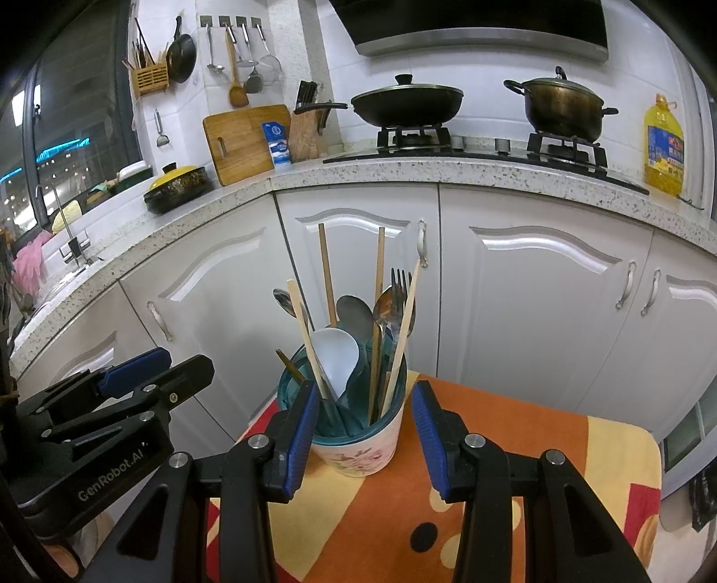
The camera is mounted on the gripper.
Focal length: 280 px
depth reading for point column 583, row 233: 0.360 metres
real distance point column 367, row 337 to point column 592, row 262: 0.462 metres
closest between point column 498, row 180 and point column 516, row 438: Point column 516, row 438
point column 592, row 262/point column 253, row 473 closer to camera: Point column 253, row 473
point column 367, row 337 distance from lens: 0.267 metres
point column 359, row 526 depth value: 0.233 metres
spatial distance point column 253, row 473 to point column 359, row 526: 0.250 metres
